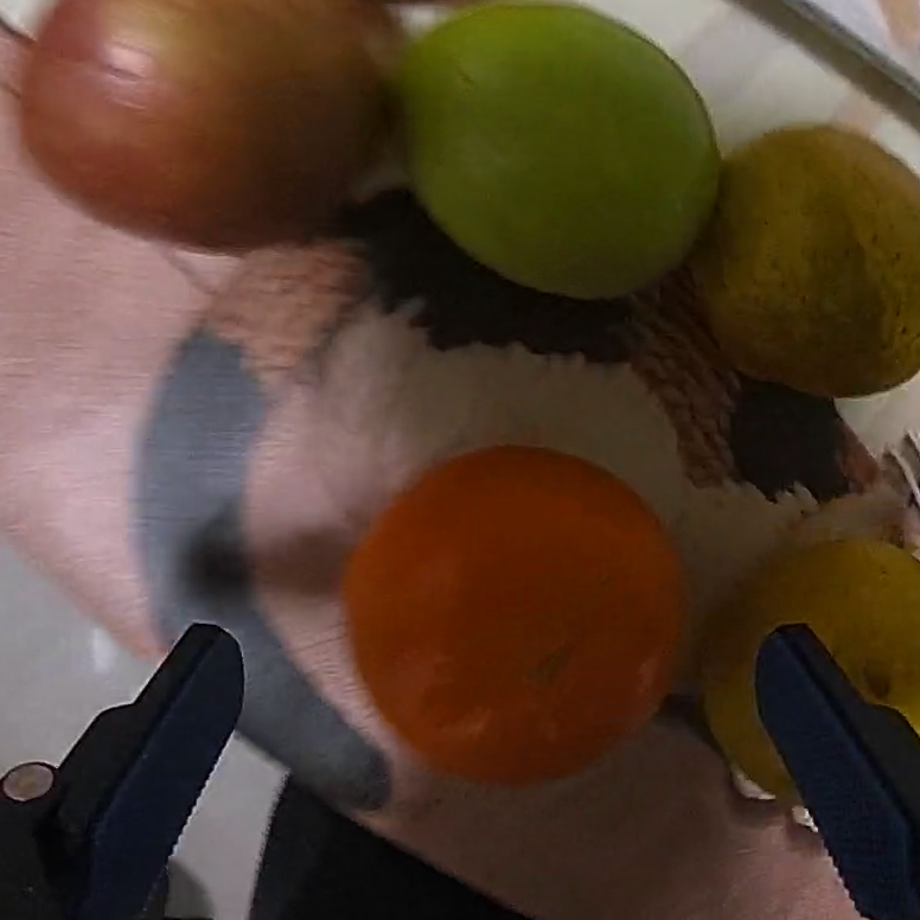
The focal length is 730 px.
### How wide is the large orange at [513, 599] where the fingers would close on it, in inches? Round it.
2

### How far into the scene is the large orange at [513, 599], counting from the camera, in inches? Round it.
4

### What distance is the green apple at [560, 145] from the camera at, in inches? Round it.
4

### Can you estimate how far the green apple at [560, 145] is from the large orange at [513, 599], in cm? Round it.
7

